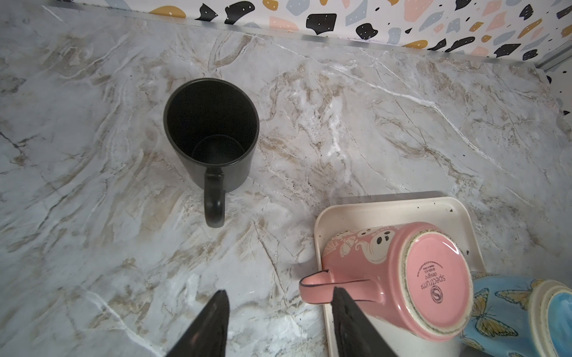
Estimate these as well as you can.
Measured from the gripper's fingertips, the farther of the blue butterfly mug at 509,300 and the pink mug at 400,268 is the blue butterfly mug.
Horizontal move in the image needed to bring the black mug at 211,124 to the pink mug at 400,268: right.
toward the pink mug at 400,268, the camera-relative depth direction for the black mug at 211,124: closer
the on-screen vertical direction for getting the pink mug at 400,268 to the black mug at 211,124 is up
